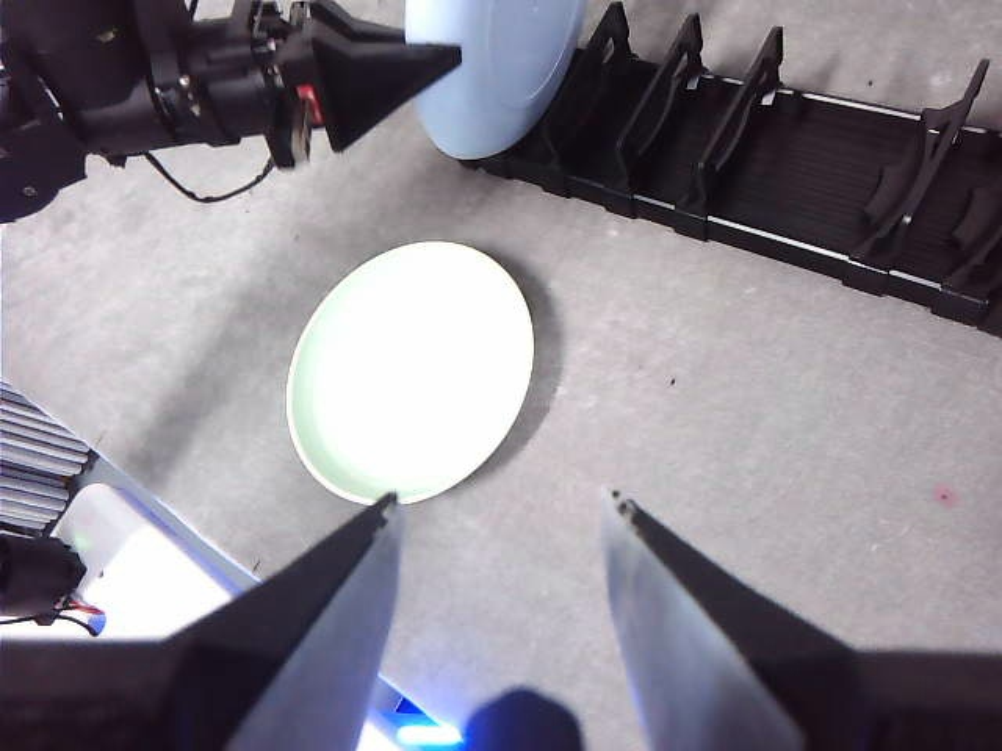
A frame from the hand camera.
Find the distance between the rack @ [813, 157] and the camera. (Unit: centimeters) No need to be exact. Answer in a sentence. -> In this image, the depth of the rack @ [813, 157] is roughly 46 cm.
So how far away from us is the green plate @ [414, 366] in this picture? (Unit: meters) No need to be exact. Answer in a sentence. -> Relative to the camera, the green plate @ [414, 366] sits at a depth of 0.53 m.
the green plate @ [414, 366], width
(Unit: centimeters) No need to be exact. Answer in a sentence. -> For the green plate @ [414, 366], the width is 20 cm.
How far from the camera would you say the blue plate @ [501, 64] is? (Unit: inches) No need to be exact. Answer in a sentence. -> The blue plate @ [501, 64] has a depth from the camera of 16 in.
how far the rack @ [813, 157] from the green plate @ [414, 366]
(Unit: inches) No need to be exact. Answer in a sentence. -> Going straight from the rack @ [813, 157] to the green plate @ [414, 366] covers 12 in.
